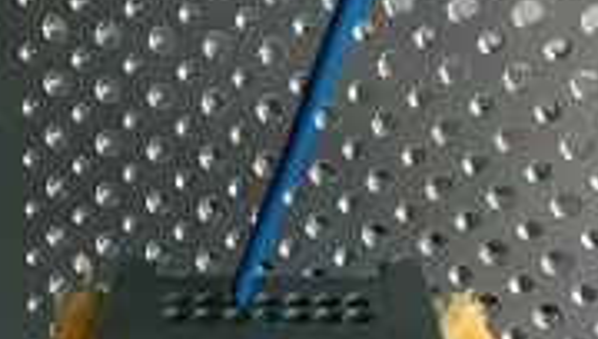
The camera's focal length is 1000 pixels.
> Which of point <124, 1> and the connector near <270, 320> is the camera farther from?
point <124, 1>
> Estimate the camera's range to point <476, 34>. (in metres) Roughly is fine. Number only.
0.32
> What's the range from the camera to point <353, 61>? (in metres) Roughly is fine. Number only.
0.33
